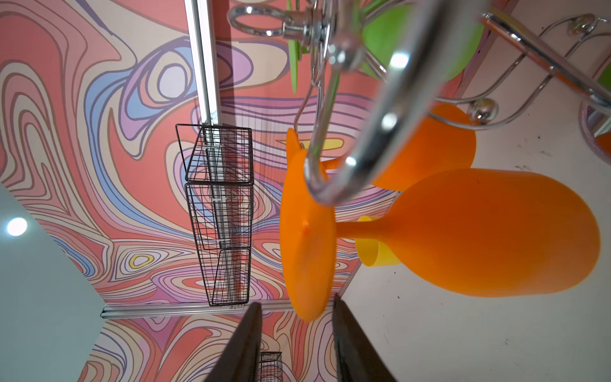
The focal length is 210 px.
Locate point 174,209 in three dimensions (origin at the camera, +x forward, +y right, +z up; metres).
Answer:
(0.579, -0.320, -0.046)

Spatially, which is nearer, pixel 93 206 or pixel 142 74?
pixel 142 74

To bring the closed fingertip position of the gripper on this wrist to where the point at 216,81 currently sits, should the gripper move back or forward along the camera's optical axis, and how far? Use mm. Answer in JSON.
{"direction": "forward", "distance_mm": 250}

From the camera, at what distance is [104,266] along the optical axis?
715mm

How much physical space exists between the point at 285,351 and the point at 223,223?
1.998 ft

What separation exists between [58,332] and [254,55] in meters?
0.95

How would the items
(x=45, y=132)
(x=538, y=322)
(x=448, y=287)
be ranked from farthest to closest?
(x=45, y=132) > (x=538, y=322) > (x=448, y=287)

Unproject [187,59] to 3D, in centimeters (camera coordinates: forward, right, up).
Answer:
(35.8, -17.6, 20.7)

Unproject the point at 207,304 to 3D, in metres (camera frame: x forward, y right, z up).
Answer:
(0.906, -0.360, -0.448)

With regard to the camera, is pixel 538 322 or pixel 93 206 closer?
pixel 538 322

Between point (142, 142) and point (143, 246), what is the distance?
0.37 meters

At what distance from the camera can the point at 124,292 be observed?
2.707 feet

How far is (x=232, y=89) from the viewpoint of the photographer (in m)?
0.39

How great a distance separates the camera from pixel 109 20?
31.9 centimetres

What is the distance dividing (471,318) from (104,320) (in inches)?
46.35

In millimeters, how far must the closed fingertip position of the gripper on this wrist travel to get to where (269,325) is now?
944

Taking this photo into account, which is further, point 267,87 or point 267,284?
point 267,284

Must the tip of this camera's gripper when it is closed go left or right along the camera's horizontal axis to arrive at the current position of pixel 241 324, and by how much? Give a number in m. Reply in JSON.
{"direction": "left", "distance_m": 0.018}

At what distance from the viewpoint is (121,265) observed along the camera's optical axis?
71.8 cm

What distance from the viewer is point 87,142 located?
442mm

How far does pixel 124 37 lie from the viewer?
1.093 ft

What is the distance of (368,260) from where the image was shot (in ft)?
1.23

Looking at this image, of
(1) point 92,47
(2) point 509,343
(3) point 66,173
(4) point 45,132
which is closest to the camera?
(2) point 509,343

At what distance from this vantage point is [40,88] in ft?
1.22

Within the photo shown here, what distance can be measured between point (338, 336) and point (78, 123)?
578 millimetres

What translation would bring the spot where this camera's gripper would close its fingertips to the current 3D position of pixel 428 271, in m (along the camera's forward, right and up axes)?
(0.029, 0.079, 0.007)

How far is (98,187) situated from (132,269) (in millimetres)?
347
